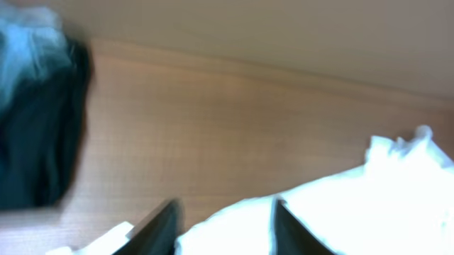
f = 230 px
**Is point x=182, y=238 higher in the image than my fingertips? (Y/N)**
N.

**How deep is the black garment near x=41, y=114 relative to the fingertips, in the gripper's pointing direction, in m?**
Something like 0.165 m.

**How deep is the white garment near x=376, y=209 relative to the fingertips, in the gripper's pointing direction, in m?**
Something like 0.191 m.

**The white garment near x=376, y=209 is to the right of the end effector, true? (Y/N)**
Y

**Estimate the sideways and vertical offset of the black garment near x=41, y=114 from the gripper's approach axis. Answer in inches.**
You'd move 8.2 in left and 1.0 in down.

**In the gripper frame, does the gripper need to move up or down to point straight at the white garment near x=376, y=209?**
The gripper should go down.

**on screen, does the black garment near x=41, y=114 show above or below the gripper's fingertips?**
The black garment near x=41, y=114 appears above the gripper's fingertips in the shot.

